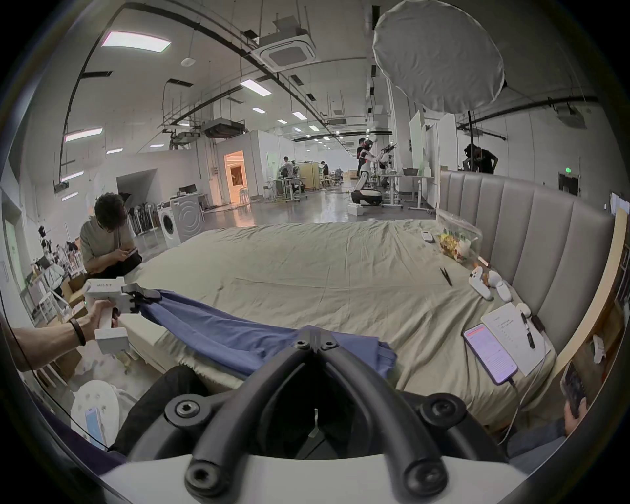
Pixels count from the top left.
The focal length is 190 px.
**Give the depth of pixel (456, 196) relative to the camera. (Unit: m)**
0.785 metres or so.

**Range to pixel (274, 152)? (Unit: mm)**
Close to 6927 millimetres.

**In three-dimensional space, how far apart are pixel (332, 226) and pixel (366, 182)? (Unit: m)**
Around 3.410 metres, point to point.

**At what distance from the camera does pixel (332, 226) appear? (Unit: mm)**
Looks like 1188 millimetres.

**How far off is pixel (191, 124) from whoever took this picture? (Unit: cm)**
Depth: 525.6 centimetres.

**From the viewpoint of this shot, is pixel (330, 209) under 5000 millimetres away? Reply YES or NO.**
YES

